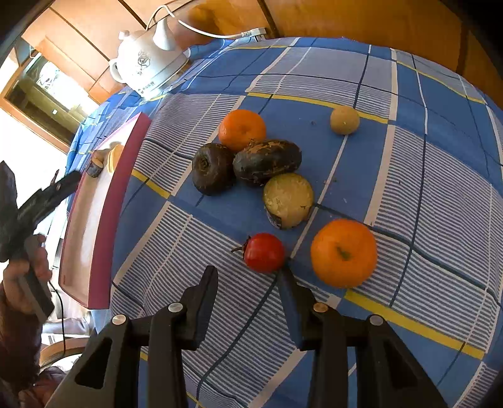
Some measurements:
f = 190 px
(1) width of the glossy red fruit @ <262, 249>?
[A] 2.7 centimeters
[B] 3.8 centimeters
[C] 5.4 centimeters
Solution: [A]
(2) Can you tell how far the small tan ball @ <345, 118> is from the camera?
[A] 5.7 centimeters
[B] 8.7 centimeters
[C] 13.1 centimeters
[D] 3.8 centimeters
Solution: [C]
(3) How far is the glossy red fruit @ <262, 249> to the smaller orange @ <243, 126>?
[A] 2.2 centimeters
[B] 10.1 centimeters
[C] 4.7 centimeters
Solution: [B]
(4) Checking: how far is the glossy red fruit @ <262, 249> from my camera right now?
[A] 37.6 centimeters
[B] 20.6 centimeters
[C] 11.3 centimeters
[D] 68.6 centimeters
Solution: [C]
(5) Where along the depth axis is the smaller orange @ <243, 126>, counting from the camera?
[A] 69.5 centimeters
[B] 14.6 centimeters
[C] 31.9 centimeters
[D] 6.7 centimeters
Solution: [B]
